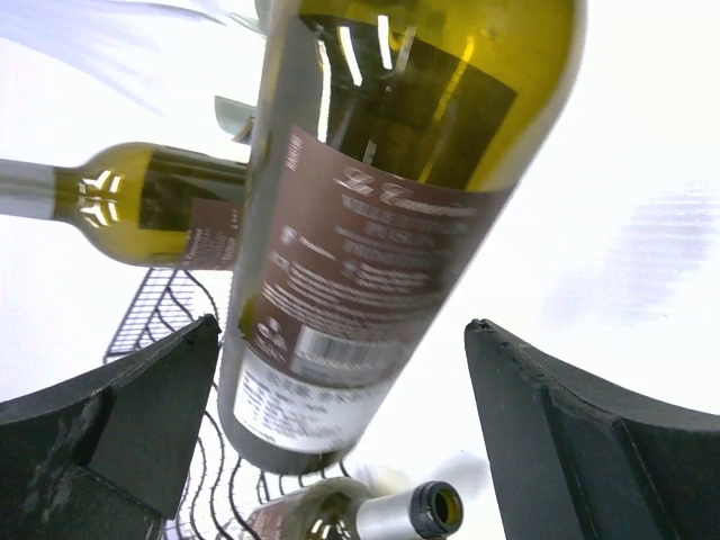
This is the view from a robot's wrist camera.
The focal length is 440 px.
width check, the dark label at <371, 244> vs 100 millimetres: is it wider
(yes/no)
no
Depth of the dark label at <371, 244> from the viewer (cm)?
10.3 centimetres
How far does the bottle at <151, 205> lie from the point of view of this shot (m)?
0.238 metres
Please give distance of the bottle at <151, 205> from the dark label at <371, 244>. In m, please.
0.181 metres
